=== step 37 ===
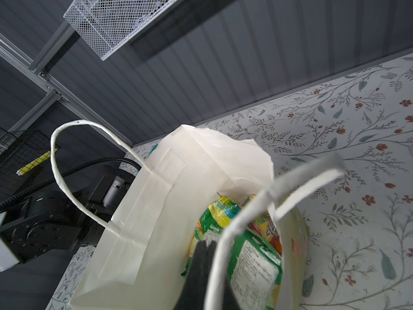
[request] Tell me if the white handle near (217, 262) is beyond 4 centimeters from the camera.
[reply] yes
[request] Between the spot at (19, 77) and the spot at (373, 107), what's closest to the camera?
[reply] Should be the spot at (373, 107).
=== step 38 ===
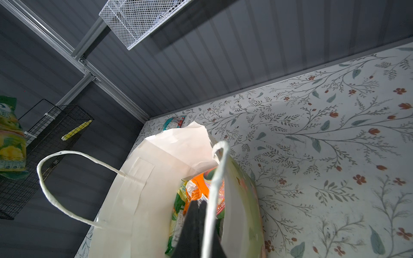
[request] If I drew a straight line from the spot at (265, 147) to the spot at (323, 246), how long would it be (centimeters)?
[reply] That's roughly 21.2 centimeters.
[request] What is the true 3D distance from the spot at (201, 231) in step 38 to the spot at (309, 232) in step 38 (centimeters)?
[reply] 31.6 centimeters or so.
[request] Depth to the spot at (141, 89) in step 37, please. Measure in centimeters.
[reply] 66.9 centimeters.
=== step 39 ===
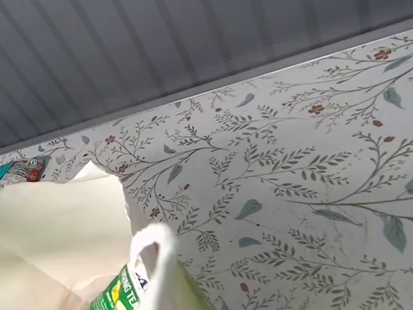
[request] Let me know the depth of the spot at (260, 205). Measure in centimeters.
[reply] Looks like 46.8 centimeters.
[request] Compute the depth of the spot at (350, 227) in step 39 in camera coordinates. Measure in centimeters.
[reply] Approximately 42.1 centimeters.
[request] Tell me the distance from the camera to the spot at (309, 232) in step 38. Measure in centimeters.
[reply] Roughly 26.7 centimeters.
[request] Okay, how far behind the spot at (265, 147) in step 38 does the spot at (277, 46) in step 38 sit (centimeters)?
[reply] 6.5 centimeters behind.
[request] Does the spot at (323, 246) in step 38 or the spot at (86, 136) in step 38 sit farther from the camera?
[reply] The spot at (86, 136) in step 38 is farther.
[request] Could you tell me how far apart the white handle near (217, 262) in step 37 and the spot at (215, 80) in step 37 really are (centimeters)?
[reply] ~58.1 centimeters
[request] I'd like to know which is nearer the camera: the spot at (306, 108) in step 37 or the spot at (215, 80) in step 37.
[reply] The spot at (306, 108) in step 37 is closer to the camera.
